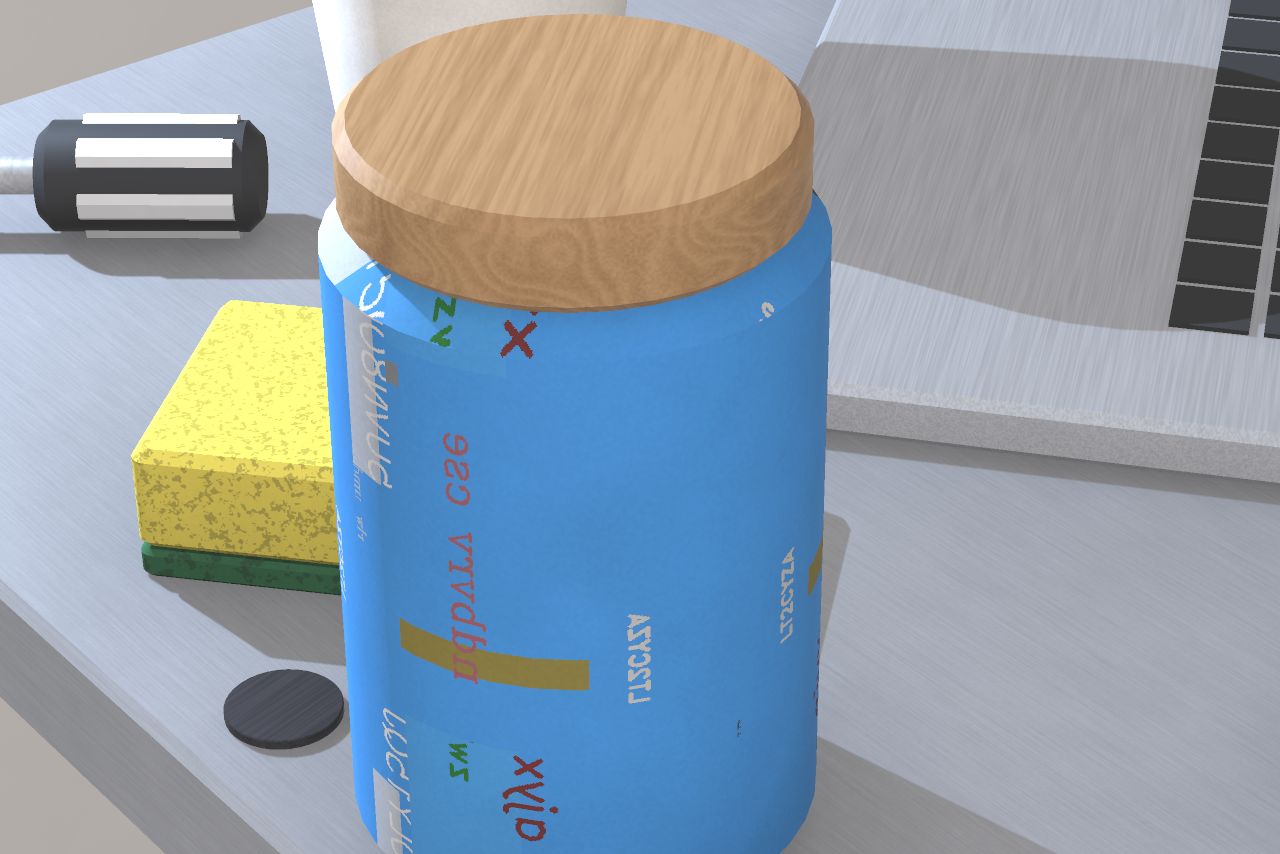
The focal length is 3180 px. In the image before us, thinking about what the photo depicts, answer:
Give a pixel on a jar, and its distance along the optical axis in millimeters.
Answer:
(578, 439), 449 millimeters

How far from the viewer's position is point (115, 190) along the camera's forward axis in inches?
26.96

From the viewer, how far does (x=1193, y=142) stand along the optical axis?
27.93 inches

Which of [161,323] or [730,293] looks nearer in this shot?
[730,293]

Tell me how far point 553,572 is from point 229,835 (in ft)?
0.351

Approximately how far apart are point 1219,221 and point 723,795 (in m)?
0.236

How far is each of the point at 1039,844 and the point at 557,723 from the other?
9.3 centimetres

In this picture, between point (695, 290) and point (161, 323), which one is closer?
point (695, 290)

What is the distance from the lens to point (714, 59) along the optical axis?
1.571 feet

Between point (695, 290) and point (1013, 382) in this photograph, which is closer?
point (695, 290)

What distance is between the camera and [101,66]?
3.420ft

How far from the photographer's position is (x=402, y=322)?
0.450 m

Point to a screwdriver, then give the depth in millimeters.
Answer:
(146, 175), 684 millimeters

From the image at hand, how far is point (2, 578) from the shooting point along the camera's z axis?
0.589m

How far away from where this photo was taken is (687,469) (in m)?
0.457

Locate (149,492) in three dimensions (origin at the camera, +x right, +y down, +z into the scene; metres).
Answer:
(-0.089, 0.012, 0.578)

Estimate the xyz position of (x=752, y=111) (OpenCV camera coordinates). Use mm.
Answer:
(16, -46, 464)

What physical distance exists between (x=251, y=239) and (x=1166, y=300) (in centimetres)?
20.0

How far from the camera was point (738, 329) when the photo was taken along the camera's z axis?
0.450 metres
